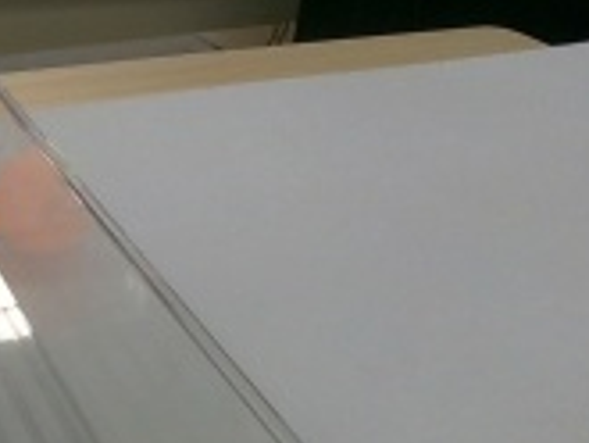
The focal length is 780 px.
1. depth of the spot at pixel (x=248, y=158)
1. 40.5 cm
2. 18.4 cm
1
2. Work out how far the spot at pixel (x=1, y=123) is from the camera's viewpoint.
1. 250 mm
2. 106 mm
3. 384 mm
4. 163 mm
1
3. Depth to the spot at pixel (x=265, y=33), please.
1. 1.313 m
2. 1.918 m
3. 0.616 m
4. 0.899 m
2
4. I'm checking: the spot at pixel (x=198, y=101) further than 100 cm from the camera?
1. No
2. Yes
1
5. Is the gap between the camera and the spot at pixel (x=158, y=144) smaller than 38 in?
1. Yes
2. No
1
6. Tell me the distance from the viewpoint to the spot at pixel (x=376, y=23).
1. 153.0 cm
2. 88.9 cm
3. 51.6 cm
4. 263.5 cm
1
